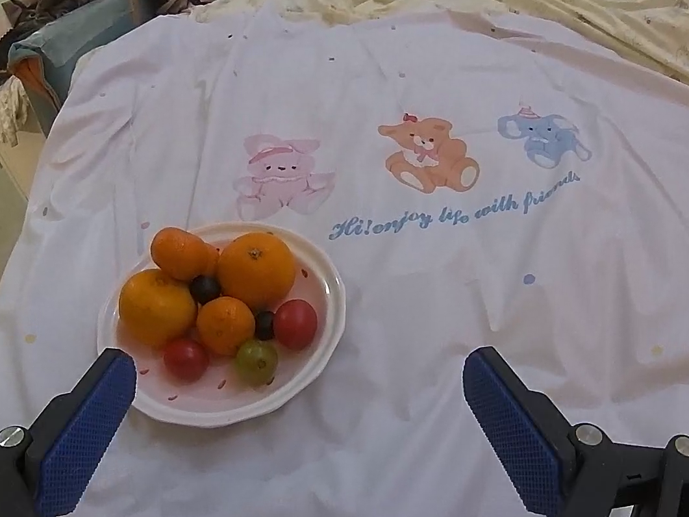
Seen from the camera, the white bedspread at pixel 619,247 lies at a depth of 28 centimeters.
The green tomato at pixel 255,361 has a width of 3 centimeters.
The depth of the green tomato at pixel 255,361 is 26 centimeters.
